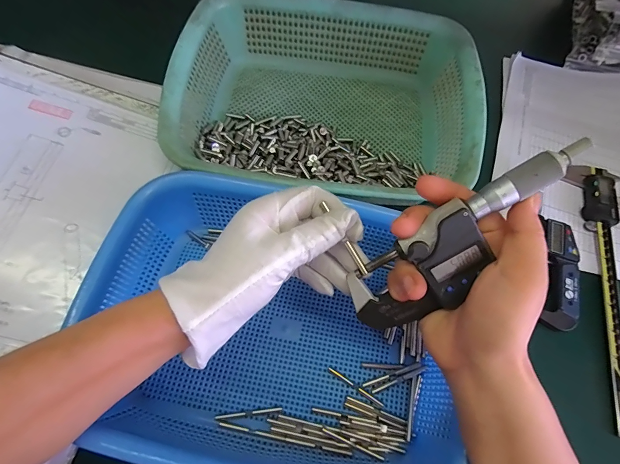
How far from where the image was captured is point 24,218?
0.298 metres

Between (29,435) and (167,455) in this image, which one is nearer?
(29,435)

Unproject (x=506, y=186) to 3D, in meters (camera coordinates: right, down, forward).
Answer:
(0.109, -0.025, 0.186)

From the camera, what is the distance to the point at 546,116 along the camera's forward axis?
0.428 metres

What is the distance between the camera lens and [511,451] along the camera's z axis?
0.187m

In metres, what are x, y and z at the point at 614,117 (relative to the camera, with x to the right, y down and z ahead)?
(0.384, -0.145, 0.421)

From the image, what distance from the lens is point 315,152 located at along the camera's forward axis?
367 millimetres

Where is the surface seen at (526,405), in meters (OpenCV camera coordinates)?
(0.118, 0.095, 0.181)

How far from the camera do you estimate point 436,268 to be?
0.657 feet

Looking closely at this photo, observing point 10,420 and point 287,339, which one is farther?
point 287,339

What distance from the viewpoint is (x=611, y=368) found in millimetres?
304

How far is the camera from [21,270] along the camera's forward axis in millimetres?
284

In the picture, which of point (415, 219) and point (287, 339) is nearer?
point (415, 219)

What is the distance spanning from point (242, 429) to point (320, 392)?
69 millimetres

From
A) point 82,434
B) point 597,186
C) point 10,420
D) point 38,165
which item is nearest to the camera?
point 10,420

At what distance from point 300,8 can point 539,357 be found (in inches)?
17.33

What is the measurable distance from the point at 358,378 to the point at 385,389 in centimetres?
2.5

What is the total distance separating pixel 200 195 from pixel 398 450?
0.890 feet

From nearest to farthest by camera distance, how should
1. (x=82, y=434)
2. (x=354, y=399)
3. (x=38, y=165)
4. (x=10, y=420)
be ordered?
(x=10, y=420) → (x=82, y=434) → (x=354, y=399) → (x=38, y=165)

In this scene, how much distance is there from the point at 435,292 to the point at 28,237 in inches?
12.63

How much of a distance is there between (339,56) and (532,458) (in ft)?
1.383

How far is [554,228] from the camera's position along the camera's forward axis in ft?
1.125

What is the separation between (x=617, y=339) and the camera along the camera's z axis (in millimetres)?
312
